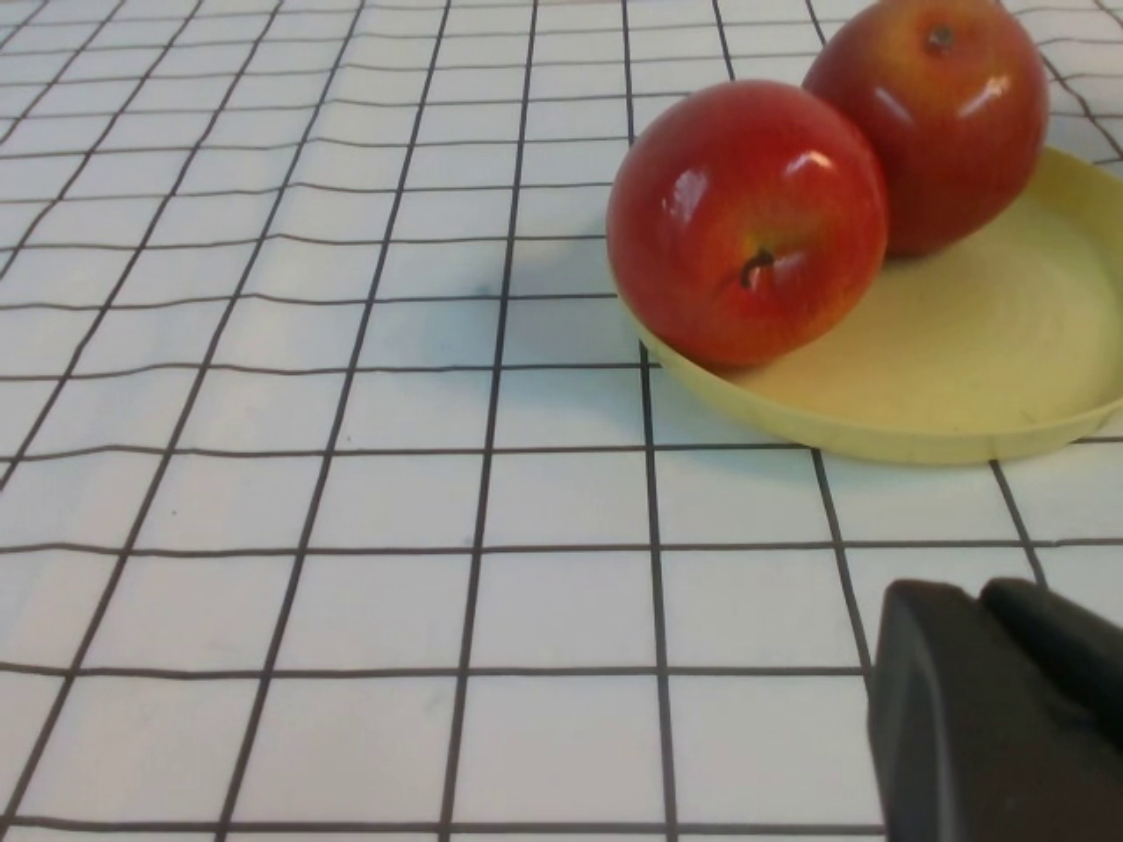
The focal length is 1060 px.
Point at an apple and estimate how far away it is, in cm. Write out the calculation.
Pixel: (746, 218)
Edge pixels: (656, 335), (836, 110)
Size in pixels = √((836 - 656)² + (335 - 110)²) = 288 px
Actual size ≈ 8.0 cm
Depth = focal length · actual size / size in pixels = 1060 · 8.0 / 288 = 29.4 cm
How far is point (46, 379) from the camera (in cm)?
36.0
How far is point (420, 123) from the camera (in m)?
0.486
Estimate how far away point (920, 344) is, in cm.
34.0
